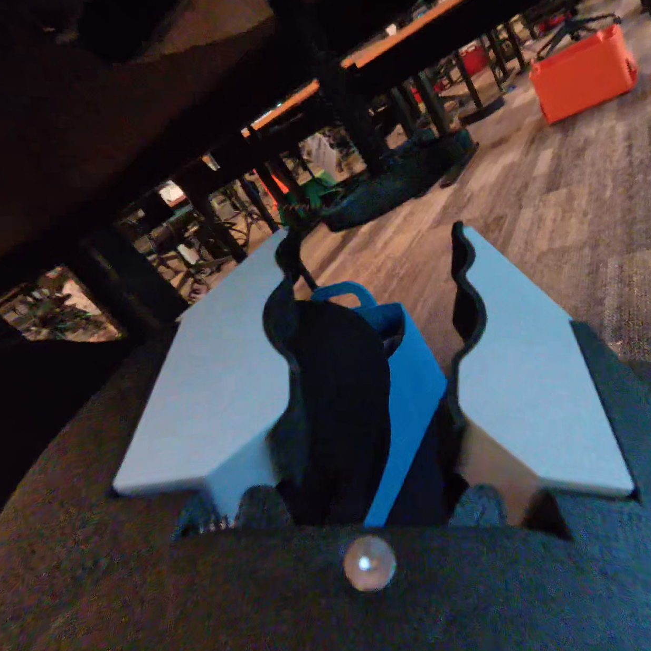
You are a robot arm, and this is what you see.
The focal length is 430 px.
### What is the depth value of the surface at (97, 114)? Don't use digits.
two hundred seventy-five millimetres

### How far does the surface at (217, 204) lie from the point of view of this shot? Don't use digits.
four thousand four hundred two millimetres

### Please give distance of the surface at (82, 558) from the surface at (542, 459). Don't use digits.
sixty-three millimetres

